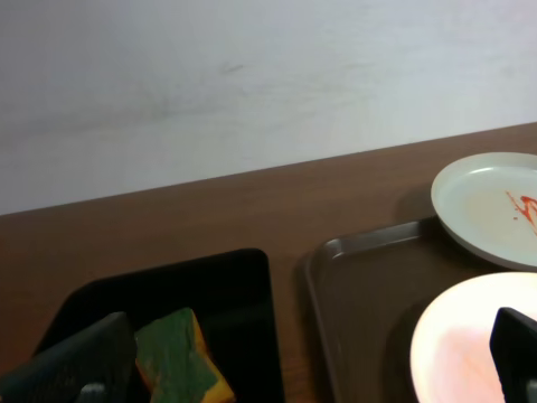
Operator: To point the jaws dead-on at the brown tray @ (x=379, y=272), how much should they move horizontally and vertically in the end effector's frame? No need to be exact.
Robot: 3 inches right, 6 inches down
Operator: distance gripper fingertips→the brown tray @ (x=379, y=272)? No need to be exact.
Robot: Approx. 11 inches
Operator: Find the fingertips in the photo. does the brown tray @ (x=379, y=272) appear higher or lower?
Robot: Higher
